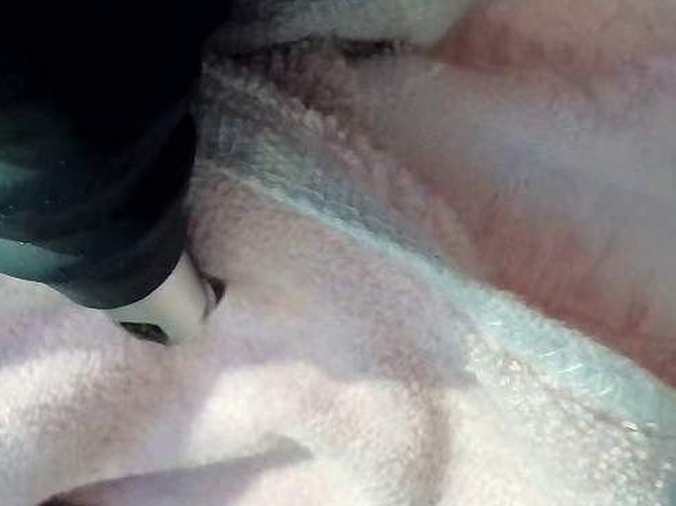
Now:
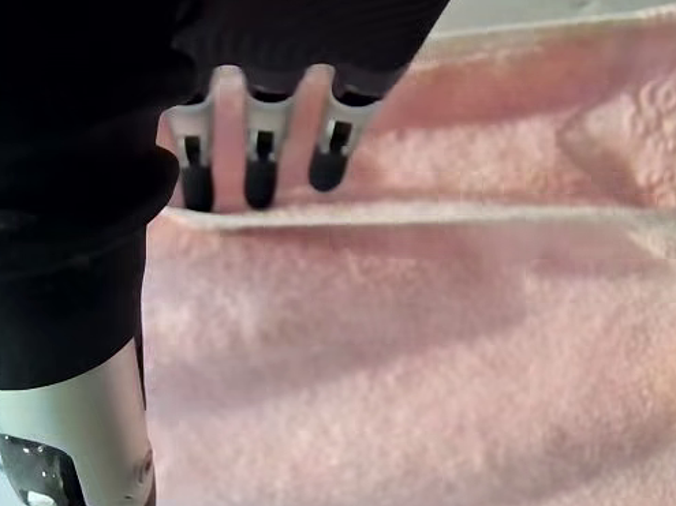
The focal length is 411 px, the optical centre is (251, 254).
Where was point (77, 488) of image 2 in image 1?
on the gripper
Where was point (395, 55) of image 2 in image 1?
on the gripper
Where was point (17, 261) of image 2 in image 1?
on the gripper
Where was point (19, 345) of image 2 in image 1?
on the gripper
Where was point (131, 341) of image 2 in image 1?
on the gripper
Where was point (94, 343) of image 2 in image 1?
on the gripper
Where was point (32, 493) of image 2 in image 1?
on the gripper
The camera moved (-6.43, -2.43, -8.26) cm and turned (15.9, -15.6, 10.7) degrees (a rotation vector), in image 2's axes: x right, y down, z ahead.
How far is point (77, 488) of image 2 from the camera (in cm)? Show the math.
Same point in image 1: it moves with the camera, so can't triangulate
Depth by eye ≈ 8.5 cm
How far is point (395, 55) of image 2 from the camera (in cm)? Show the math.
Same point in image 1: it moves with the camera, so can't triangulate
Depth by eye ≈ 8.4 cm
